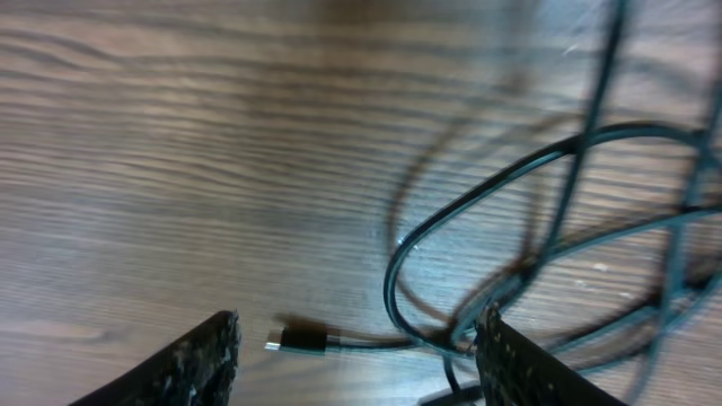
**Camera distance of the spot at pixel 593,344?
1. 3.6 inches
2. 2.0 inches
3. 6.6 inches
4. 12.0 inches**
3

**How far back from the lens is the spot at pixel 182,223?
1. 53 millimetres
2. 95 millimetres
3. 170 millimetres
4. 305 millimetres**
3

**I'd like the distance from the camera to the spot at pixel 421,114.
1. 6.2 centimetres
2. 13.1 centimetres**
2

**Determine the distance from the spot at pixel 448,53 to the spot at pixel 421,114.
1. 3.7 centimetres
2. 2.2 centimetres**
2

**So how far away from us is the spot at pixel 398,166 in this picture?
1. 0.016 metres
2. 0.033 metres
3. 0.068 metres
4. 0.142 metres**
4

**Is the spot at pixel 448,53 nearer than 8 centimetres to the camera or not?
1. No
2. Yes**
1

